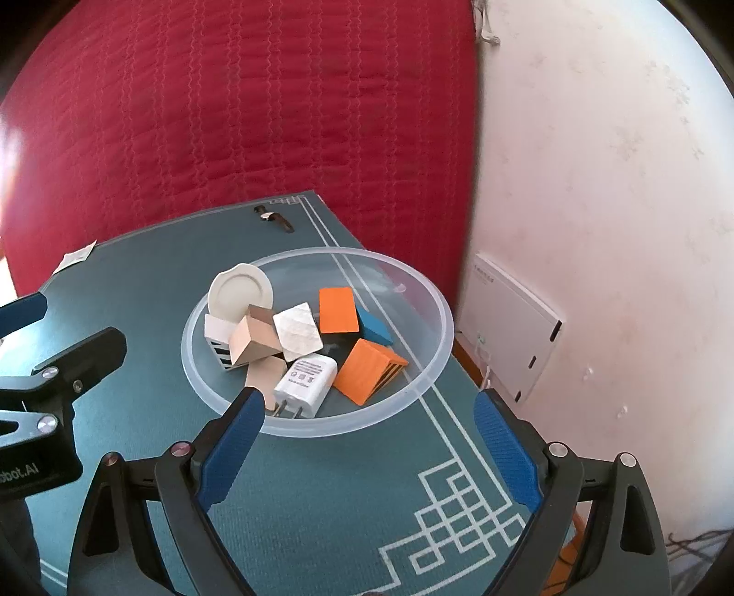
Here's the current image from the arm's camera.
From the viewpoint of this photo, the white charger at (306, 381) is 7.3 in away.
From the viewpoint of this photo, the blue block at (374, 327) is 9.4 in away.
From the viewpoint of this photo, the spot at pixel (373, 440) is 6.9 in away.
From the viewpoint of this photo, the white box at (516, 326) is 29.8 in away.
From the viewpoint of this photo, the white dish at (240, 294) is 9.5 in away.
